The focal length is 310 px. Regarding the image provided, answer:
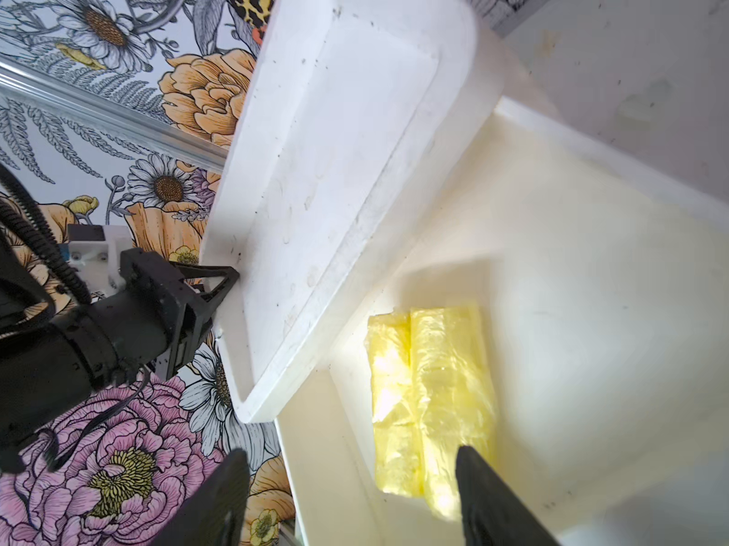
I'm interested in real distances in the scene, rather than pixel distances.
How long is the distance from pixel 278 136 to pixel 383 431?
0.239 metres

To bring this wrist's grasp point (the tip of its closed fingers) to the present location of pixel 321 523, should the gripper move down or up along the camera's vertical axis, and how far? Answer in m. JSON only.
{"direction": "down", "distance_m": 0.101}

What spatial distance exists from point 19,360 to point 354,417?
0.224 meters

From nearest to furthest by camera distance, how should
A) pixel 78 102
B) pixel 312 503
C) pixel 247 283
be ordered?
pixel 312 503, pixel 247 283, pixel 78 102

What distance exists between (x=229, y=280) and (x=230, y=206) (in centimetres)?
7.1

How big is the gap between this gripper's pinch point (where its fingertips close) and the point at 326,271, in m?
0.090

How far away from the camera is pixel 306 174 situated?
0.233 metres

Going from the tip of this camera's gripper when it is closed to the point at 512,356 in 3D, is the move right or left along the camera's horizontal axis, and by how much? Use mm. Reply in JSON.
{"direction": "right", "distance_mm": 80}

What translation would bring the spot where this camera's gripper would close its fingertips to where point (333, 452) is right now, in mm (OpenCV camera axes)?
(-21, 77, 139)

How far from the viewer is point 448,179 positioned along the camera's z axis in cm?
13.9

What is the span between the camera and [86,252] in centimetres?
25.7

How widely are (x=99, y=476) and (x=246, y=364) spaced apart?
1.542 ft

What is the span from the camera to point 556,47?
0.355 meters

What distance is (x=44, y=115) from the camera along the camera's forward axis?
51.6cm

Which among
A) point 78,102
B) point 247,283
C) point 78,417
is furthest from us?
point 78,102

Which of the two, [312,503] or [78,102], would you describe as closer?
[312,503]

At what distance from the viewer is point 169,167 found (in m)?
0.623

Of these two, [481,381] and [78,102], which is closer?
[481,381]

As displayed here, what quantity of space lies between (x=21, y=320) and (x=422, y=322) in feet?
0.792

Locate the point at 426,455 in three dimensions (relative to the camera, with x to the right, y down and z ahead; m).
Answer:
(0.033, 0.091, 0.161)

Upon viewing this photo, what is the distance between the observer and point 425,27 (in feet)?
0.421

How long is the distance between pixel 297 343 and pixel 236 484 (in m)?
0.104

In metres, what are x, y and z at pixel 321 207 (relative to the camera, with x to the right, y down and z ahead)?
(-0.030, -0.041, 0.206)

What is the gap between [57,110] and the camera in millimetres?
522

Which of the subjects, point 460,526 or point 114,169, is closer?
point 460,526

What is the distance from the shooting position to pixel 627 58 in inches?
11.92

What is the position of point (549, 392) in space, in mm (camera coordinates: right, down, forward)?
(87, 53, 147)
